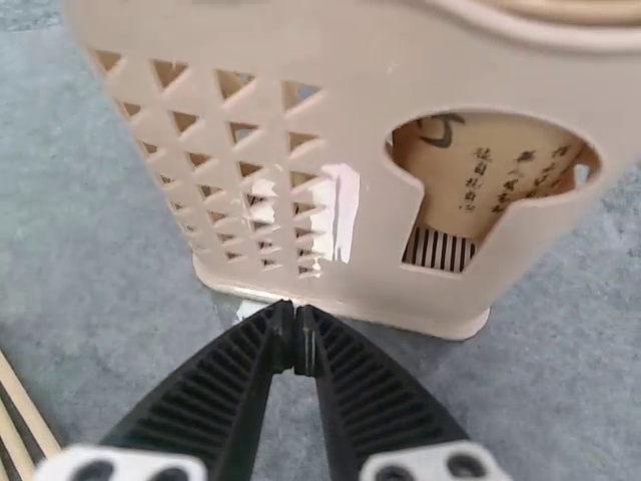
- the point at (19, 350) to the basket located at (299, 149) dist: 173 mm.
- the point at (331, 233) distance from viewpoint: 155 mm.
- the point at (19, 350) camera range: 204 mm.
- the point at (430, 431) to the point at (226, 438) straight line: 37 mm.
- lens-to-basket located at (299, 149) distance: 119 mm.
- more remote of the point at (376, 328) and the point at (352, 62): The point at (376, 328).
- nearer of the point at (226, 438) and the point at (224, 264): The point at (226, 438).
